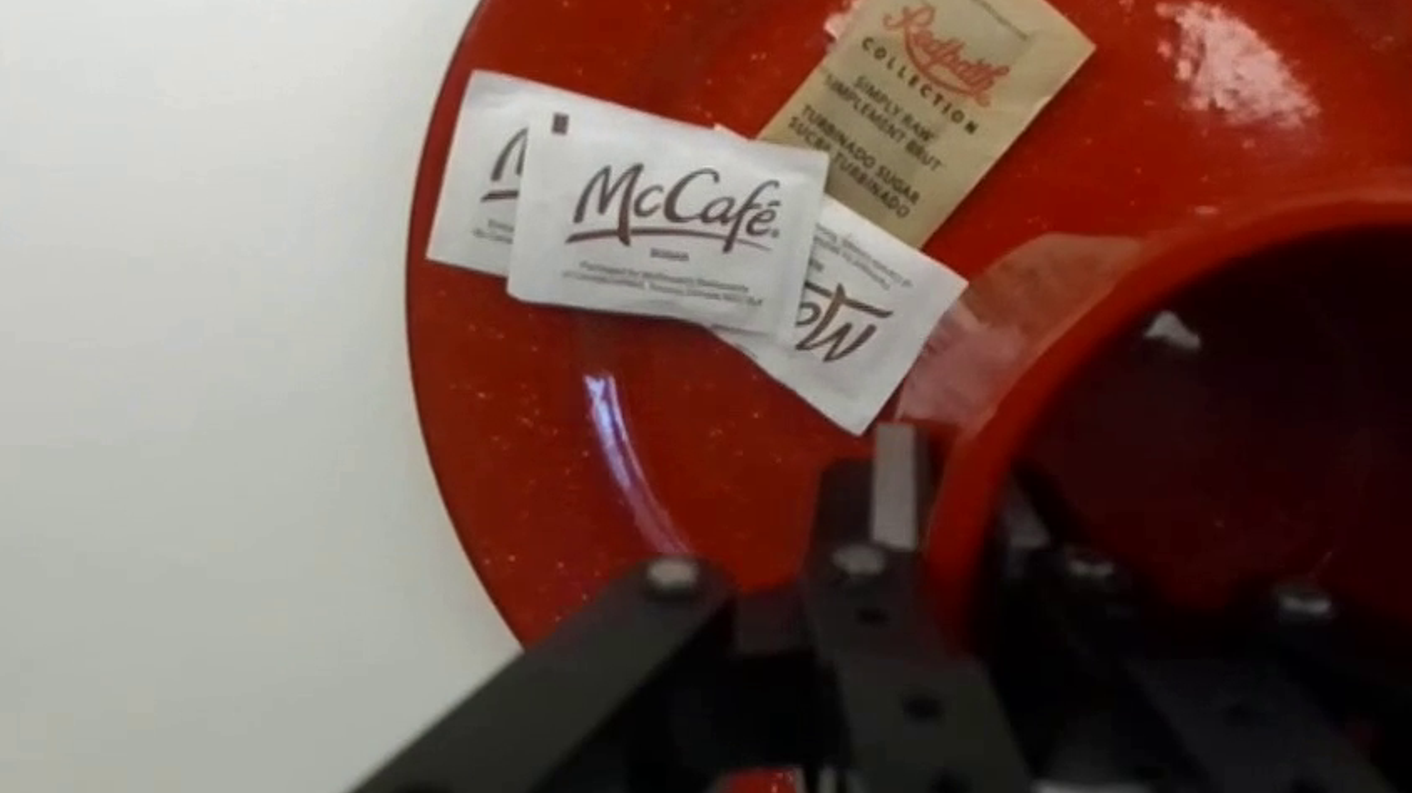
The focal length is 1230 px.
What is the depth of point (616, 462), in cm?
28.0
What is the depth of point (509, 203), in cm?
25.7
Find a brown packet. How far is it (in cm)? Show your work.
Pixel: (946, 66)
Edges: (850, 23), (1003, 152)
Apparent size = sqrt((1003 - 850)^2 + (152 - 23)^2) = 200 px
True size: about 4.2 cm
Distance = focal length * true size / apparent size = 1230 * 4.2 / 200 = 25.8 cm
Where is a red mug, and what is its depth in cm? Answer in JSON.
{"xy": [1392, 388], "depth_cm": 19.6}
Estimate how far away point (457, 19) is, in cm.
27.2
